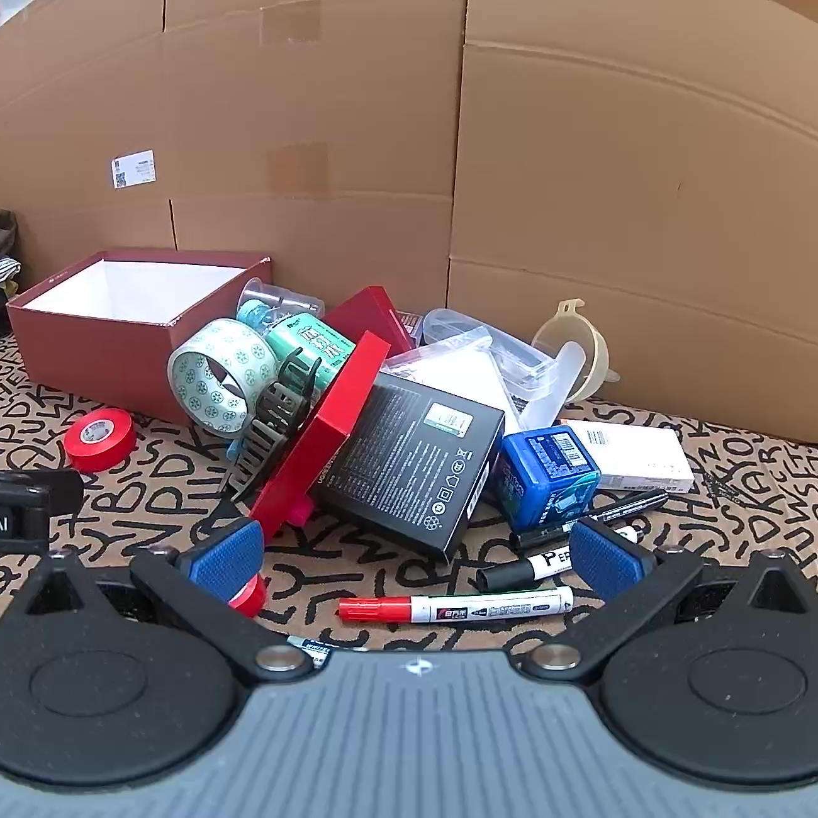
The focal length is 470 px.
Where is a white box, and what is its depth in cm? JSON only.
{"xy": [637, 457], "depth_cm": 36.6}
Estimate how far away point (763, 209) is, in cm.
33.3
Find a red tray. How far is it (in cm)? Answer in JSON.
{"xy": [322, 435], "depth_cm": 22.8}
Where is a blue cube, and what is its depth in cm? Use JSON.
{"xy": [549, 476], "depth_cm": 29.5}
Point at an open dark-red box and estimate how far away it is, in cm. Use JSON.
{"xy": [111, 328], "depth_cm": 35.0}
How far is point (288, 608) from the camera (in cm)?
26.1
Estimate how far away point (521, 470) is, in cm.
30.1
